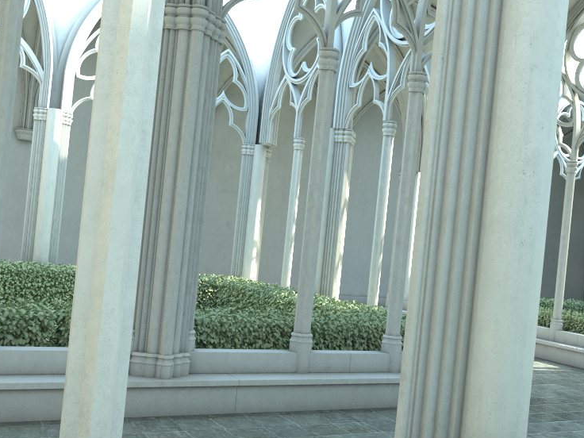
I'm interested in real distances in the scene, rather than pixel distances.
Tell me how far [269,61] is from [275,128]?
2.10 metres

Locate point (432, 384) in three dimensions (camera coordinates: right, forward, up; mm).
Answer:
(610, 2997, -717)

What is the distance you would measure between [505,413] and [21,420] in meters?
4.87

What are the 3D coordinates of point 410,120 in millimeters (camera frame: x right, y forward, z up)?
(1466, 8668, 1218)

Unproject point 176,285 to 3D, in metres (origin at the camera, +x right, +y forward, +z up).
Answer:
(-1.14, 7.04, -0.66)

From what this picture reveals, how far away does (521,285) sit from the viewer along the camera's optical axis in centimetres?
289

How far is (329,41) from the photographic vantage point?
817cm

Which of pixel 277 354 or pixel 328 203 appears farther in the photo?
pixel 328 203

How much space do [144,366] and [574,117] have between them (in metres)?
10.9

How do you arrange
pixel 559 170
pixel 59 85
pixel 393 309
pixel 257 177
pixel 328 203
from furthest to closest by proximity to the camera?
1. pixel 559 170
2. pixel 257 177
3. pixel 59 85
4. pixel 328 203
5. pixel 393 309

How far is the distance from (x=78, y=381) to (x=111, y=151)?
778 millimetres

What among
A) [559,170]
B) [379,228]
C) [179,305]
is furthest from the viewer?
[559,170]

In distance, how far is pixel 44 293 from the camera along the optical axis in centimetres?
1396

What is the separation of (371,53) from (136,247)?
1754 cm

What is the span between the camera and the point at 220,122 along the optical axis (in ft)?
69.0

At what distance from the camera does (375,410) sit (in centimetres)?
793

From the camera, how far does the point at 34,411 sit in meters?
6.37

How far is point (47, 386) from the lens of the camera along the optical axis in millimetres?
6376

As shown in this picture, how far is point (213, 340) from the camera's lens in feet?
25.8

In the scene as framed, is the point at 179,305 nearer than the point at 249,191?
Yes

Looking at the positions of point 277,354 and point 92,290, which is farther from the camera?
point 277,354

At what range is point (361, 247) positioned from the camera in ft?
76.6

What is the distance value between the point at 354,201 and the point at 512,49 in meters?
20.3
